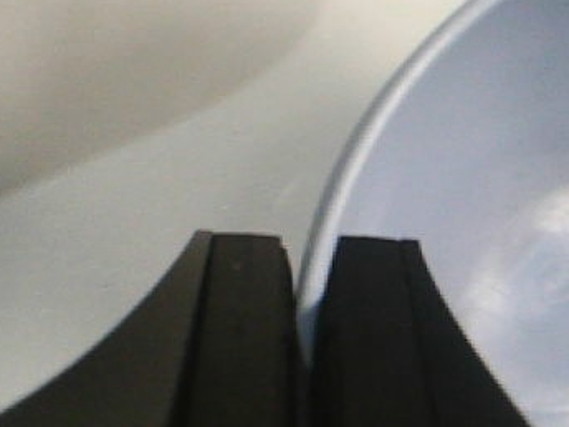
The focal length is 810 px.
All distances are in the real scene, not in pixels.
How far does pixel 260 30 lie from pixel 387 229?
155 mm

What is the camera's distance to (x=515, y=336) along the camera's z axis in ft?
0.534

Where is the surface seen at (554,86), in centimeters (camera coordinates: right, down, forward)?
(4.8, -2.3, 14.3)

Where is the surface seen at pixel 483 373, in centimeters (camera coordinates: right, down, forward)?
(2.1, 1.7, 8.9)

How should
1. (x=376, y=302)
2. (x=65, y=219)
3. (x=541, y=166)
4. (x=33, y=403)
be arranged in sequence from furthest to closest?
1. (x=65, y=219)
2. (x=541, y=166)
3. (x=376, y=302)
4. (x=33, y=403)

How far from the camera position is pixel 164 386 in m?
0.081

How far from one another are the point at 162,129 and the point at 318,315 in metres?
0.181

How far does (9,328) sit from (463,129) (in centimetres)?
18.4

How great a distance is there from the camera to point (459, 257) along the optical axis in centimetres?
15.5

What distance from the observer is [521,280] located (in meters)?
0.161

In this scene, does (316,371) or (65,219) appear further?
(65,219)

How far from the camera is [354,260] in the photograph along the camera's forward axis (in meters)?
0.110

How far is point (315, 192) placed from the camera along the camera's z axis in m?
0.279

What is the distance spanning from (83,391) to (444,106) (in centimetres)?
7.9

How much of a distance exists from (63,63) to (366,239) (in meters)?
0.190

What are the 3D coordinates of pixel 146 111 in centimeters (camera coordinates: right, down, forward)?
(-4.7, -3.5, 27.7)

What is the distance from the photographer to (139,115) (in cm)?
27.7

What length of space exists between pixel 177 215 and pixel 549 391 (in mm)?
145

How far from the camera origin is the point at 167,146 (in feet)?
0.908

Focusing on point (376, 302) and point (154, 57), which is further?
point (154, 57)

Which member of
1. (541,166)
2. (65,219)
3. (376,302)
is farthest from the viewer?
(65,219)

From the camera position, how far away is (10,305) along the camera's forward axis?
0.272 meters
